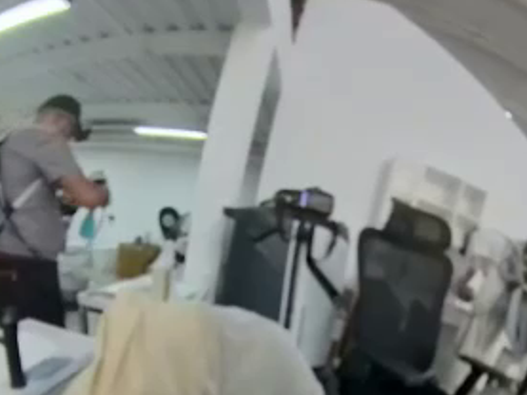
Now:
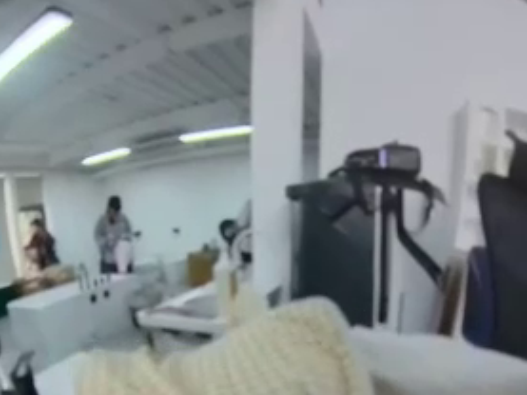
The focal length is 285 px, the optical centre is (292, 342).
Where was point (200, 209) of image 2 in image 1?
[139, 200]
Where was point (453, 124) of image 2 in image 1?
[380, 171]
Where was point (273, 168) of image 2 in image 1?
[216, 185]
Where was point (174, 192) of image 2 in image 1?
[116, 180]
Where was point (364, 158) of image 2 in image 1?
[289, 196]
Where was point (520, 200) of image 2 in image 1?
[393, 248]
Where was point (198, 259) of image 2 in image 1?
[130, 250]
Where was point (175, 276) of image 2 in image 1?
[102, 263]
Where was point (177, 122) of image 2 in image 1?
[136, 113]
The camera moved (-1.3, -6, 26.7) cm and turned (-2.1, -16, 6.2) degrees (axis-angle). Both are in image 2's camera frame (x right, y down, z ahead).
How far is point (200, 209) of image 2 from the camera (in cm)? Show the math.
Same point in image 1: (139, 200)
Lens distortion: too large to triangulate
Depth by eye: about 492.9 cm
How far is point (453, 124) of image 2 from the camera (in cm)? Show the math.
Same point in image 1: (380, 171)
Lens distortion: too large to triangulate
Depth by eye: about 179.1 cm
